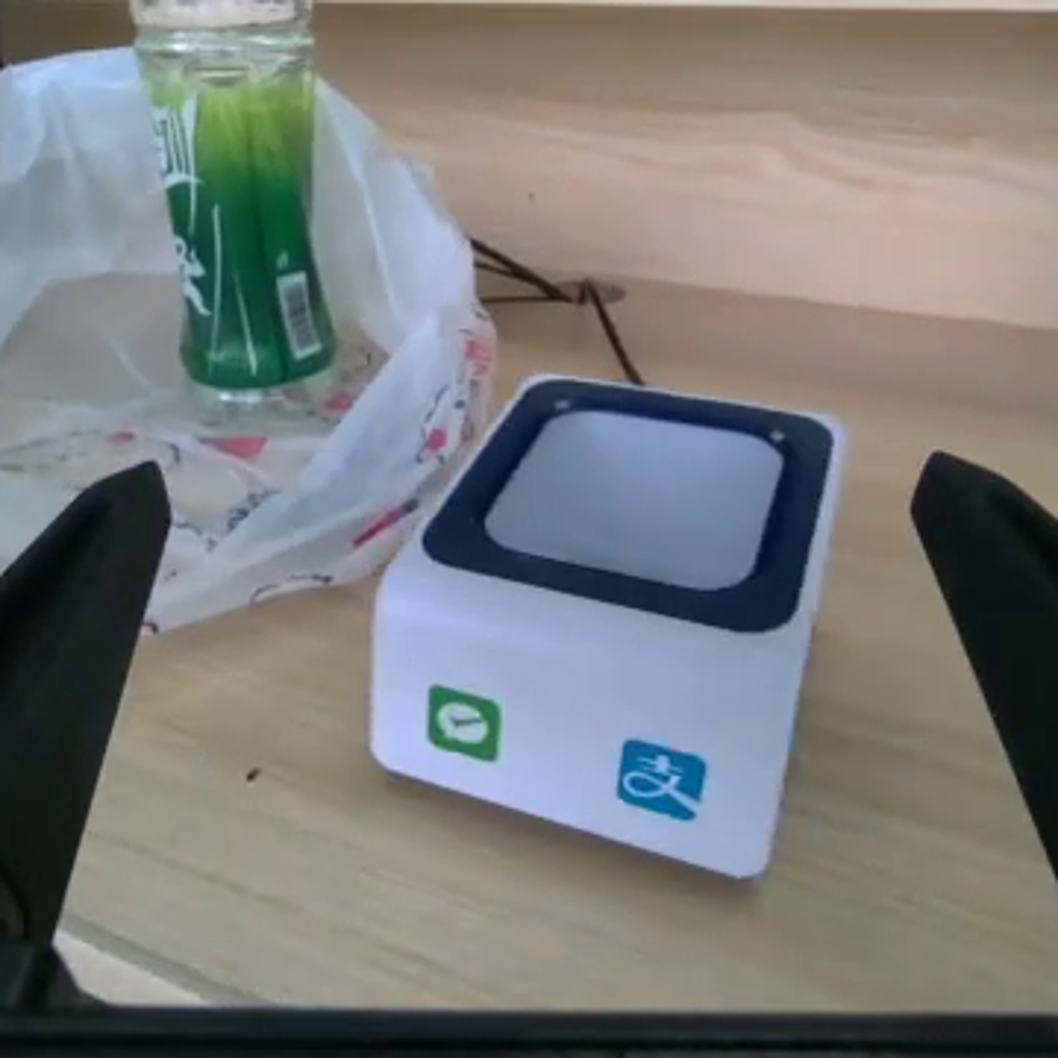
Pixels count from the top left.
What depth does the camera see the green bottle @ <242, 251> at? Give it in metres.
0.405 metres.
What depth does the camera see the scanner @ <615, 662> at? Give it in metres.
0.209 metres.
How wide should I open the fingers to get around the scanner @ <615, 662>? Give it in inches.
3.7 inches.
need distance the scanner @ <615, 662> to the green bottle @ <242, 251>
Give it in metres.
0.276 metres.
